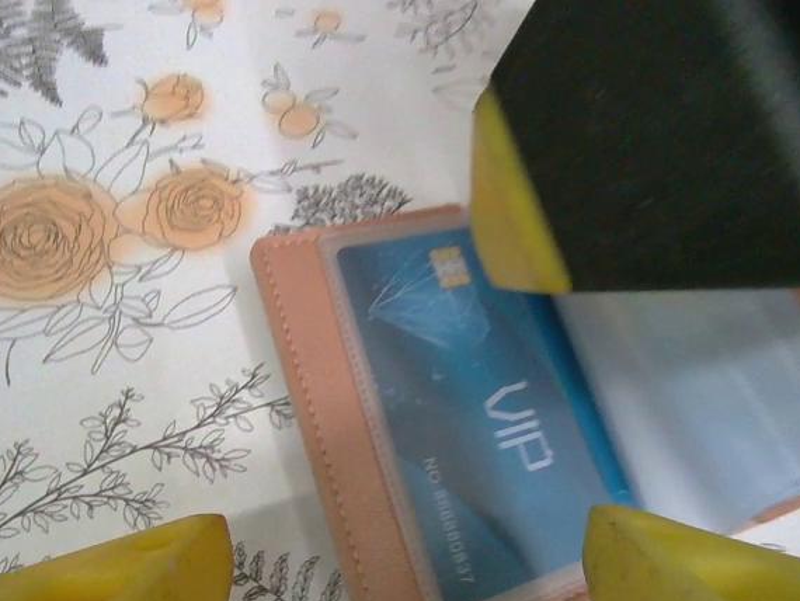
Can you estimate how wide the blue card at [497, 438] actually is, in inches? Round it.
Around 2 inches
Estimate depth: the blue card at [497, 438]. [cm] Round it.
Around 13 centimeters
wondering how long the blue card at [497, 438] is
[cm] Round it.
Around 9 centimeters
